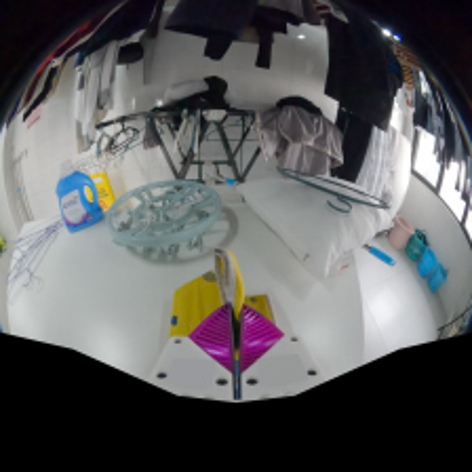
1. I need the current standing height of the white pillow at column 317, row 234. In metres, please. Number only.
0.14
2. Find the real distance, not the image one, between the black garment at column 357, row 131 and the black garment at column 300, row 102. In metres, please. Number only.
0.44
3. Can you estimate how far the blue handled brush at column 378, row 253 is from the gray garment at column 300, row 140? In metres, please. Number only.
0.72
